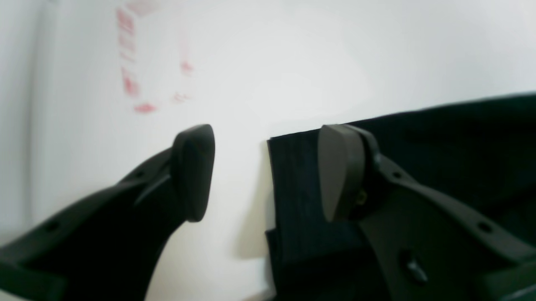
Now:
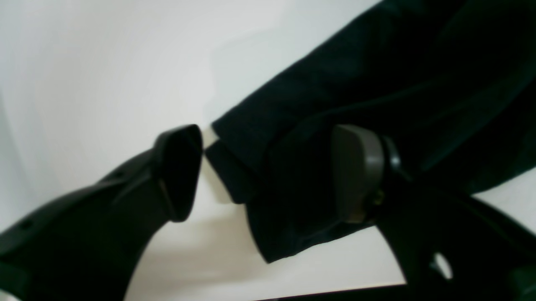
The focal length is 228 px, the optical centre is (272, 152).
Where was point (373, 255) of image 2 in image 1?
out of view
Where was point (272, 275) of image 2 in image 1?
out of view
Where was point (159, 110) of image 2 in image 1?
[210, 273]
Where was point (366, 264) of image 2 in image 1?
out of view
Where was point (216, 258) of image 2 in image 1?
out of view
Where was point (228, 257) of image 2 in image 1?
out of view
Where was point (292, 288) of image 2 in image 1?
out of view
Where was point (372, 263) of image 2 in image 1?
out of view
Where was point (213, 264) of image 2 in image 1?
out of view
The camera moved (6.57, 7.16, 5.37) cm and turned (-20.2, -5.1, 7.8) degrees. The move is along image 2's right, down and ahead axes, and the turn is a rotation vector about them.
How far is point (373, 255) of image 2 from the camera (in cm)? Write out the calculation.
Match in image 1: out of view, so can't triangulate
Depth by eye ≈ 15.9 cm
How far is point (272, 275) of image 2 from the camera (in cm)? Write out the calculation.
Match in image 1: out of view, so can't triangulate
Depth by eye ≈ 18.8 cm
